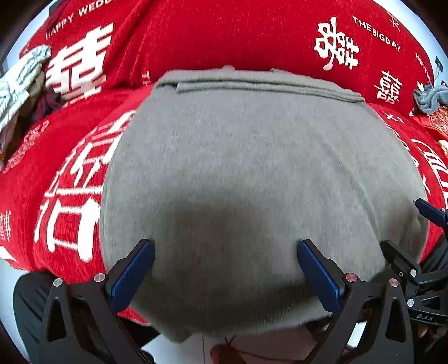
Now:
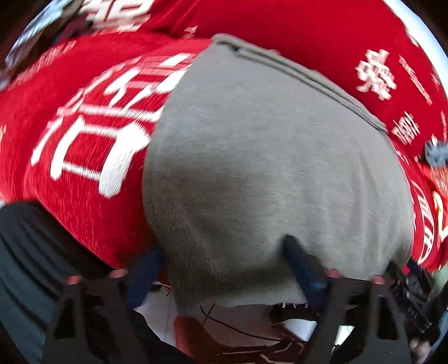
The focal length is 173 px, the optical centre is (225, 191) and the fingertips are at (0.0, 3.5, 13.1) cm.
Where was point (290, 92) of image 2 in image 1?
[236, 106]
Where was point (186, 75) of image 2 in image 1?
[121, 140]
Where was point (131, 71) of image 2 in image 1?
[88, 145]
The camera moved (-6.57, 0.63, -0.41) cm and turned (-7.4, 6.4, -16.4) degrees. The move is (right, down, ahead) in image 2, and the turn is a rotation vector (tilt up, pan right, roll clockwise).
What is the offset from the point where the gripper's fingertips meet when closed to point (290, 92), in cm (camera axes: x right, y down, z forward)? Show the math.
Same point in image 1: (236, 106)
Lens distortion: too large to triangulate
Depth by eye ≈ 17.6 cm
Right of the camera ≈ 7.9 cm
Down from the camera ≈ -12.1 cm
Offset = (right, down, depth) - fingertips = (7.9, -12.1, 17.6) - (0.0, 3.5, 13.1) = (7.9, -15.6, 4.5) cm
Between the fingers? no
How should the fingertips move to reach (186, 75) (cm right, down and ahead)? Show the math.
Same point in image 1: (121, 140)
Lens distortion: too large to triangulate
Depth by eye ≈ 14.4 cm
Right of the camera ≈ -4.0 cm
Down from the camera ≈ -11.7 cm
Offset = (right, down, depth) - fingertips = (-4.0, -11.7, 14.4) - (0.0, 3.5, 13.1) = (-4.0, -15.2, 1.3) cm
Between the fingers? no
